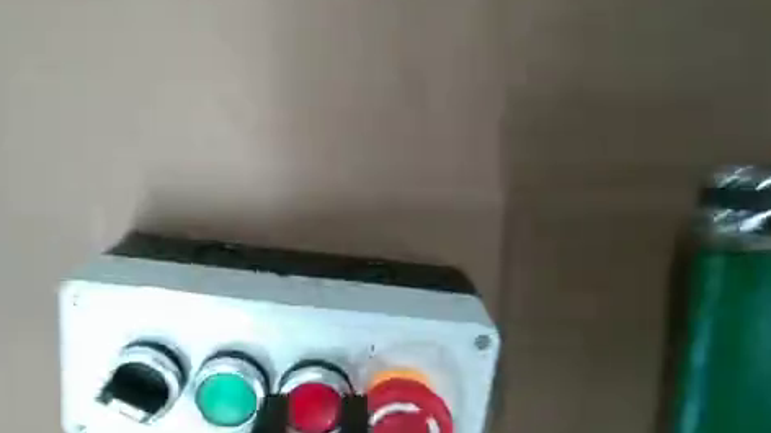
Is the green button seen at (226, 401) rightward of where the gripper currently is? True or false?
false
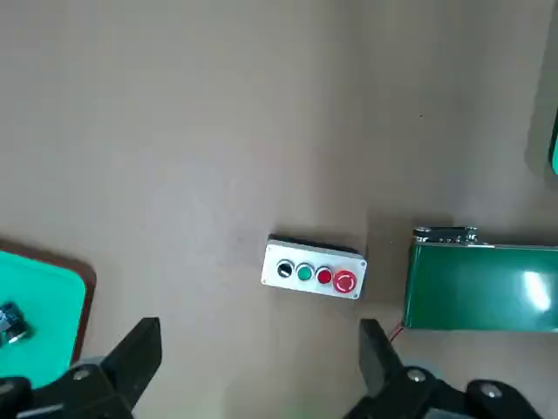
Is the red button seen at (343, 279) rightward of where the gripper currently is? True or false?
true
